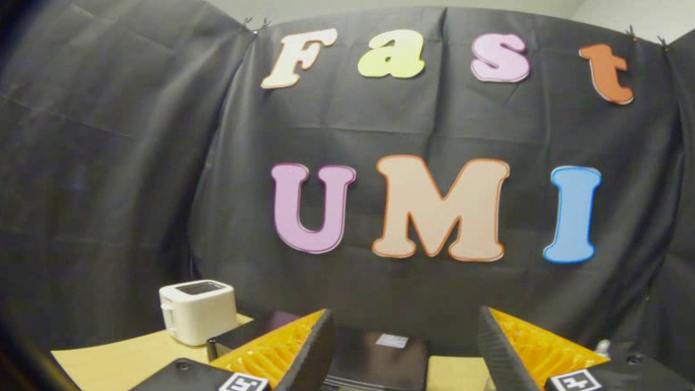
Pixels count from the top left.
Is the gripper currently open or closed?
The gripper is open.

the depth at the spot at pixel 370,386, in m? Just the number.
0.311

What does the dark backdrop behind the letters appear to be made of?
Black fabric

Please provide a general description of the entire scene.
Colourful letters spelling "Fast UMI" are displayed in two rows on a dark, draped backdrop. Below them, a white box-shaped appliance and a flat dark object rest on a light yellowish surface. Two gripper fingers with orange inner surfaces and black-and-white markers extend into the foreground.

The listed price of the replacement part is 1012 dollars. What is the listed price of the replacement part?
1012 dollars

